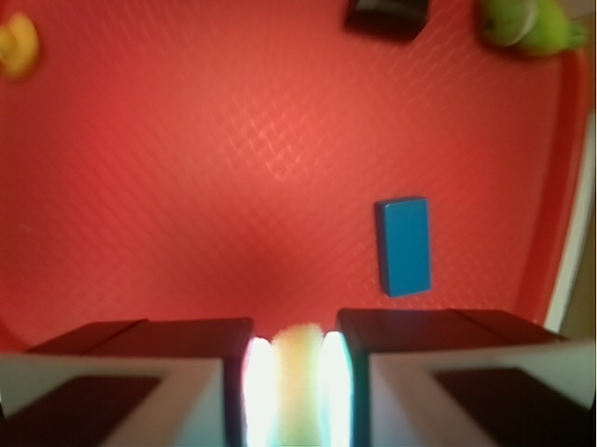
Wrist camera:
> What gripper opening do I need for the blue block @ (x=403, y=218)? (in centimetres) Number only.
3.2
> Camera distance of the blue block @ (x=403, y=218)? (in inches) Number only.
7.4
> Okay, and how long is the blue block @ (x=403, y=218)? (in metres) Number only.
0.062
